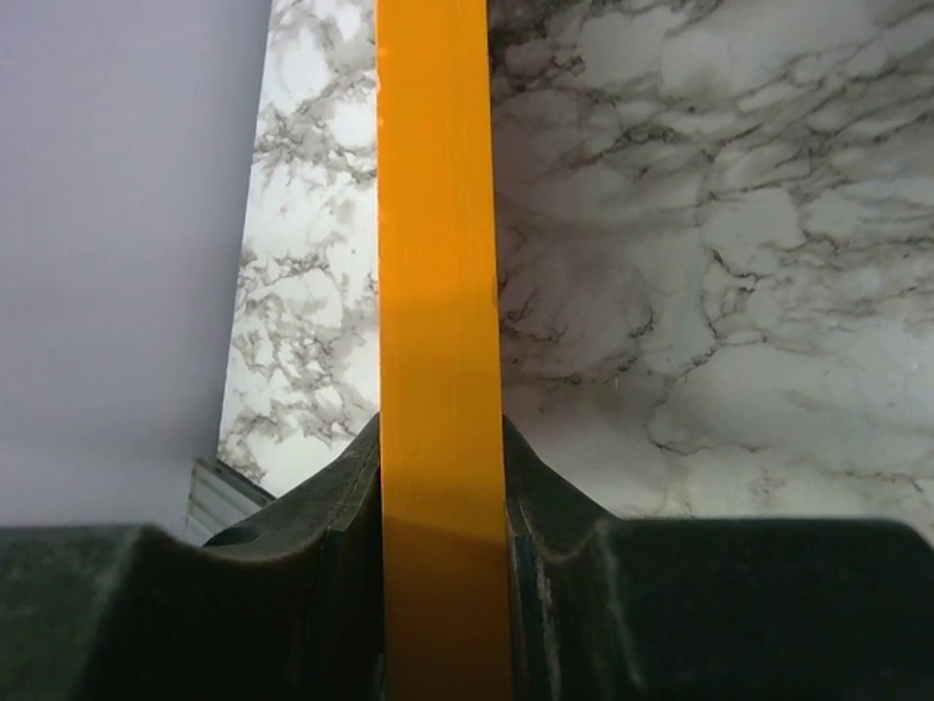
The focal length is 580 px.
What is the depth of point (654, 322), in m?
0.29
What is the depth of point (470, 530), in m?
0.09
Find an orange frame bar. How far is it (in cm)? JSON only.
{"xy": [440, 327], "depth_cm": 9.6}
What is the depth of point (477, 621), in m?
0.09
